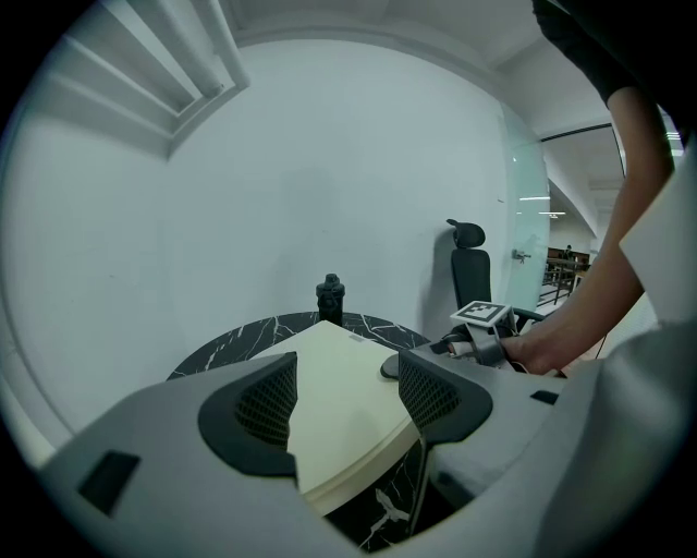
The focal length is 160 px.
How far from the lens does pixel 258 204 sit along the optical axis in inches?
29.66

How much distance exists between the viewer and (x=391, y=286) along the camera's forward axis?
37.77 inches

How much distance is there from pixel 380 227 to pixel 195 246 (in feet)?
3.476

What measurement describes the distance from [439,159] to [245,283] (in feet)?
4.584

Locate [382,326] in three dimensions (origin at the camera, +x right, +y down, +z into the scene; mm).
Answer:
(137, 187, 620)

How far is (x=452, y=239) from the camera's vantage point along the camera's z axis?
969mm

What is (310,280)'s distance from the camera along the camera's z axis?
2.854 feet

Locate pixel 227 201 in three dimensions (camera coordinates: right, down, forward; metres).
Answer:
(-0.647, -0.417, 0.718)

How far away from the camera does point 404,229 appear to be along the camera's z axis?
903 millimetres

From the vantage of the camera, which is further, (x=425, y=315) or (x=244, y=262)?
(x=425, y=315)

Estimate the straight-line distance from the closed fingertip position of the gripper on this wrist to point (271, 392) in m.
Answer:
0.065

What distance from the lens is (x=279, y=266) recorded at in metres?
0.829

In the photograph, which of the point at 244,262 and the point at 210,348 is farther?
the point at 244,262

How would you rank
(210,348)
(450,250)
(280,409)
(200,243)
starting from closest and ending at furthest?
1. (280,409)
2. (210,348)
3. (200,243)
4. (450,250)

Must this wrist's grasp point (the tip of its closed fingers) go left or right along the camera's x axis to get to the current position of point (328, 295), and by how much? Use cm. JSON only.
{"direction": "left", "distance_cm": 6.4}

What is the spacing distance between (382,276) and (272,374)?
909 millimetres

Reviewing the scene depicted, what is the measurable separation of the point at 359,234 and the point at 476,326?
76.5 centimetres

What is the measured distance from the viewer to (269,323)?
2.164ft

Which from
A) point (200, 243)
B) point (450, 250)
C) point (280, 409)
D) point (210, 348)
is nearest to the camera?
point (280, 409)

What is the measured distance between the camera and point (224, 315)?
0.819m

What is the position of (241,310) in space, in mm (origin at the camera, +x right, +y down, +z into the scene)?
(-603, 178, 830)

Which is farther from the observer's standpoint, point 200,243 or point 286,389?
point 200,243

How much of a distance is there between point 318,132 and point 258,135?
0.335 m

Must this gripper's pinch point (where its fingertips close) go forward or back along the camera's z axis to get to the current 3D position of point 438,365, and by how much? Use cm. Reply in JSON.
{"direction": "back", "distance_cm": 4.8}

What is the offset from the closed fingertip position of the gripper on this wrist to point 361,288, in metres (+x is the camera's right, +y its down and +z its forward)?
(0.067, 0.001, 0.820)

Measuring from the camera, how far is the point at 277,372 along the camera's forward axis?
6.5 centimetres

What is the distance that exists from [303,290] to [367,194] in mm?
627
